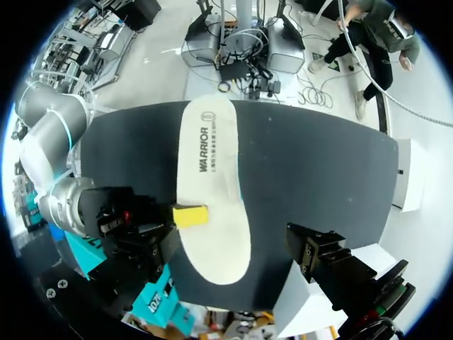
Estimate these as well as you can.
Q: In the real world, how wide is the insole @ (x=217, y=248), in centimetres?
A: about 7.1 centimetres
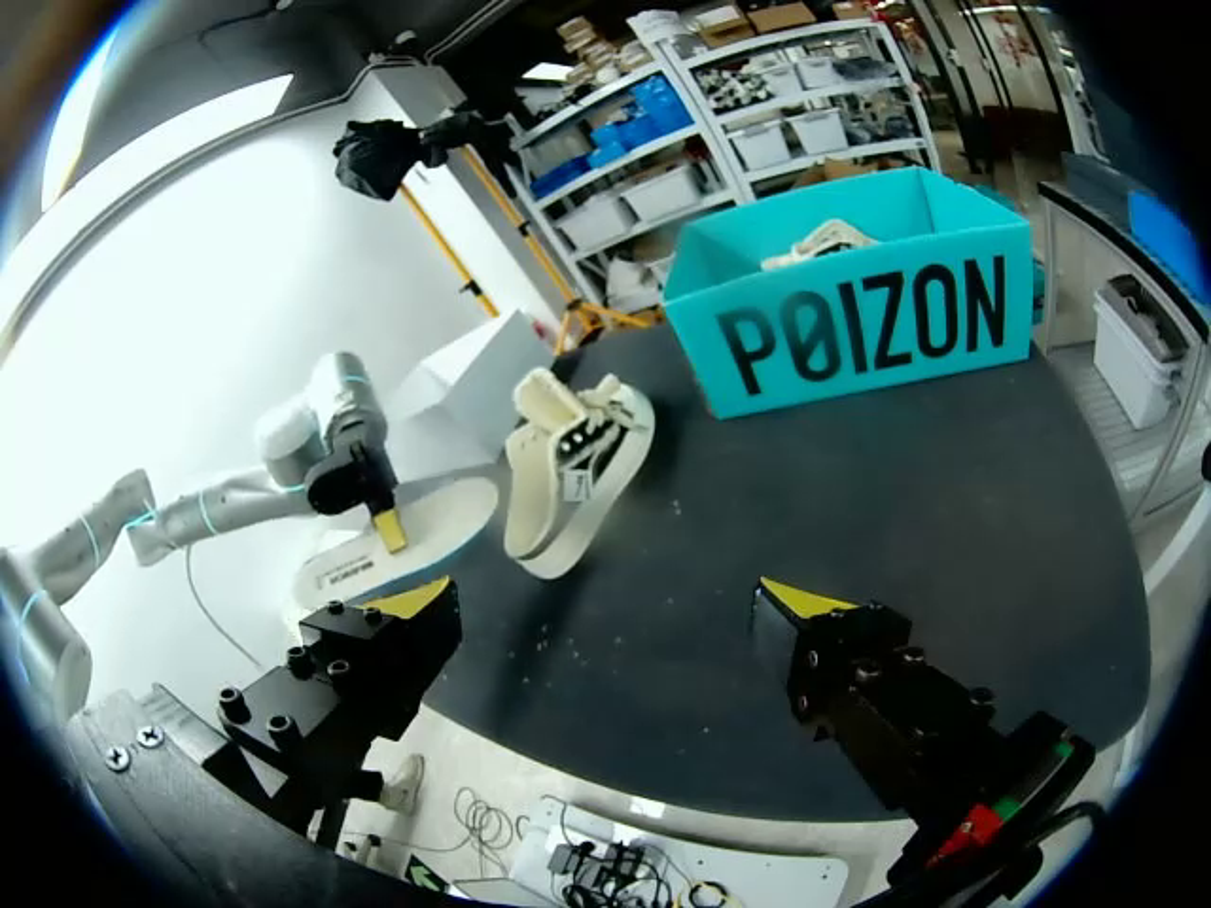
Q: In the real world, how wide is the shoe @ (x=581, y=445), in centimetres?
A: about 12.9 centimetres
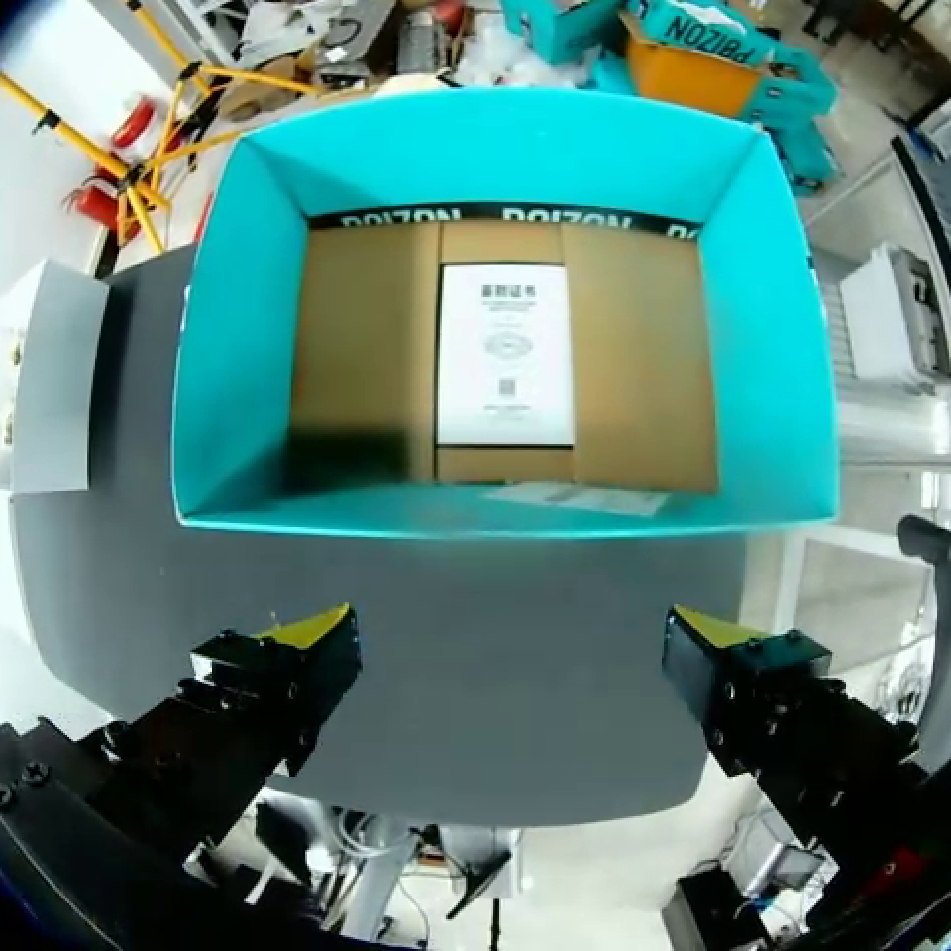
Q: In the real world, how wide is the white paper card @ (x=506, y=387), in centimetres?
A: about 11.1 centimetres
